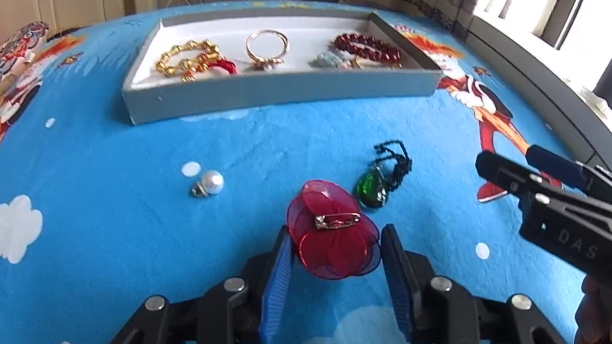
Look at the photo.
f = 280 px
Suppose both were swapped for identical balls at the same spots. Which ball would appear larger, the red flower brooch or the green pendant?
The red flower brooch.
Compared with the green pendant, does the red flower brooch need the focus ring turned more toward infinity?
No.
